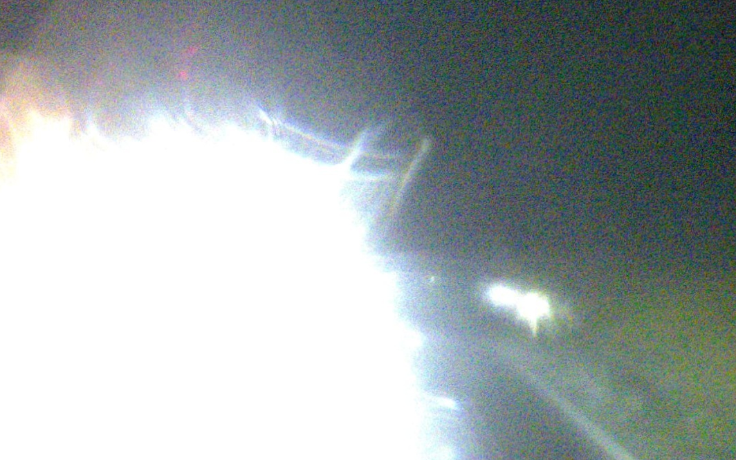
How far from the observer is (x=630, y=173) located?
240 feet

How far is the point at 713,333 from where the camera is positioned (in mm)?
31680

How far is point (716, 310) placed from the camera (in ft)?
110

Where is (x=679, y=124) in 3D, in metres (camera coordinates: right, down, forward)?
(7.00, -2.36, 53.07)

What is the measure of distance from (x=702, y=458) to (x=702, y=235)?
2373 cm

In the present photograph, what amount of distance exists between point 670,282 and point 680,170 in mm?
14525

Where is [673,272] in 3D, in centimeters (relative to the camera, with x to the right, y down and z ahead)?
(537, 75, 4151)

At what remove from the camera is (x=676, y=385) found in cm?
2642

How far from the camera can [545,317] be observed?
3868 centimetres

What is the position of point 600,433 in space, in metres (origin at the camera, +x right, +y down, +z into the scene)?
(1.93, 1.68, 19.65)

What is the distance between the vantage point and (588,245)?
192 feet

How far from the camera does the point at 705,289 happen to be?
36.6 metres

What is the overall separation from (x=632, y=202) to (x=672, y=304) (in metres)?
26.8

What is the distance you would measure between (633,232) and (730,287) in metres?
24.0

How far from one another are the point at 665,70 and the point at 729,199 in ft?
21.2

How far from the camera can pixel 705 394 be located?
23.8m

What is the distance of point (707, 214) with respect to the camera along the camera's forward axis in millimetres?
47209
